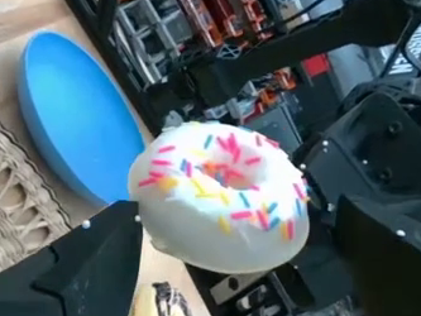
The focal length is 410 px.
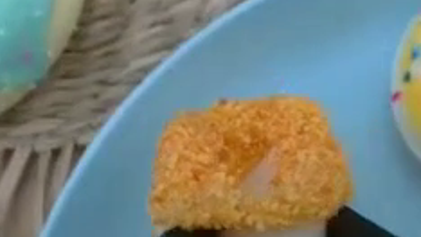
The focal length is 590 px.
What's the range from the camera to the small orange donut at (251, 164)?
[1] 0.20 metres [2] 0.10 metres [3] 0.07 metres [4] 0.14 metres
2

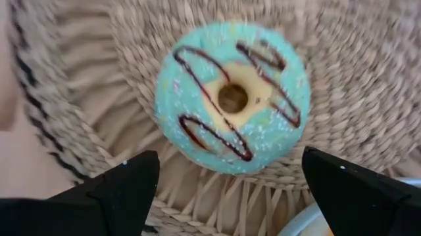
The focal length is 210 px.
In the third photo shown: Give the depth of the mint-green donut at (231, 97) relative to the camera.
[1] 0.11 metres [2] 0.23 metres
1

